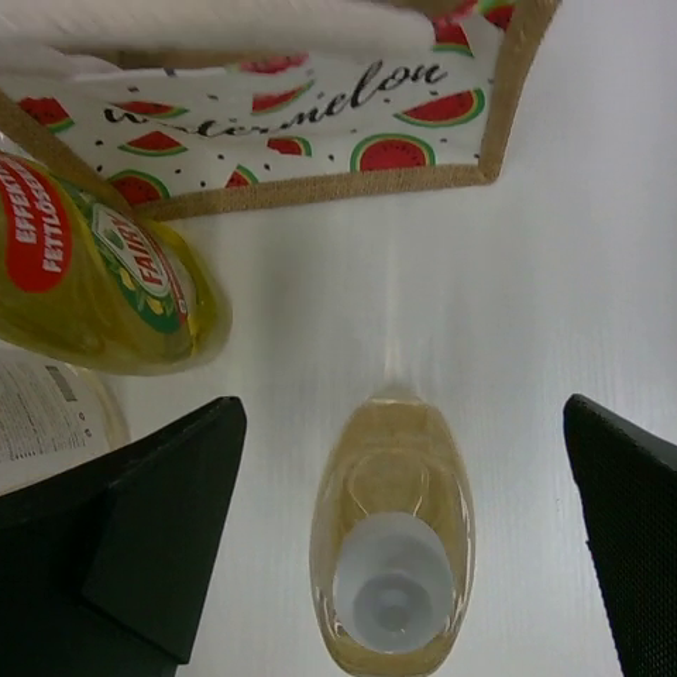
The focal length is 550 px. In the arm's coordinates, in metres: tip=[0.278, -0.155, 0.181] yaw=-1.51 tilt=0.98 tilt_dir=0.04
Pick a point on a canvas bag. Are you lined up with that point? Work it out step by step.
Canvas bag: pixel (192, 133)
Where the gripper would land, going straight down: (391, 404)
Offset right in the picture ≈ -0.094 m
Offset up in the picture ≈ 0.126 m
Picture right, in the arm's axes = (cos(yaw), sin(yaw)) = (cos(-1.51), sin(-1.51)) = (0.061, -0.998)
Picture up, in the arm's axes = (-sin(yaw), cos(yaw)) = (0.998, 0.061)
Move = offset right × picture right + offset up × picture up = -0.094 × (0.061, -0.998) + 0.126 × (0.998, 0.061) = (0.120, 0.101) m
New position = tip + move = (0.278, -0.155) + (0.120, 0.101) = (0.398, -0.054) m
Distance to move = √(0.120² + 0.101²) = 0.157 m
Lined up (within 0.02 m)? 0.157 ≥ 0.02, so no
